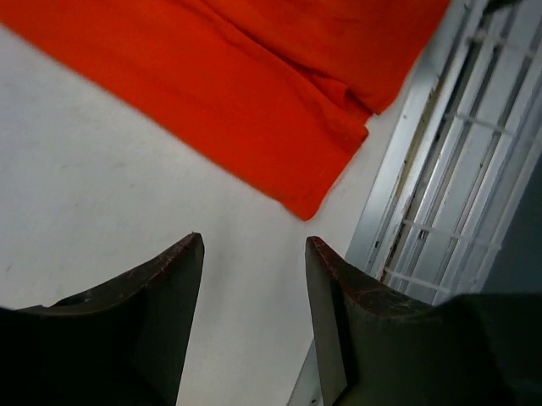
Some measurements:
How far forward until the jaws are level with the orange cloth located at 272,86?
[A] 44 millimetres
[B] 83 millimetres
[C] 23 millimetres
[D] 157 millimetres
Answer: D
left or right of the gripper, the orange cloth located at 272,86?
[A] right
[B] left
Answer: A
